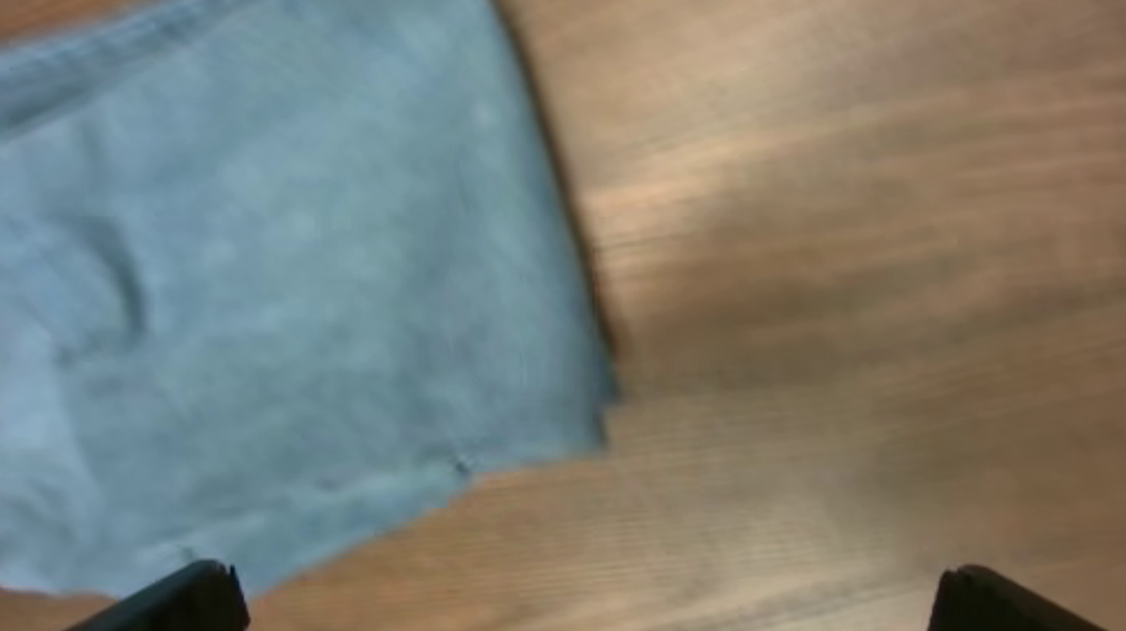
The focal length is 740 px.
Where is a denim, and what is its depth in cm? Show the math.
Pixel: (231, 308)
Opposite edges: (90, 28), (277, 583)
Span in the image = sqrt((277 - 90)^2 + (583 - 28)^2) = 586 px
Physical span: about 24.8 cm
Distance = focal length * physical span / span in the image = 740 * 24.8 / 586 = 31.3 cm
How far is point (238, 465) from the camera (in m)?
0.32
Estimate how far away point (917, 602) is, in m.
0.28
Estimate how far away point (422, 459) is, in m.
0.30
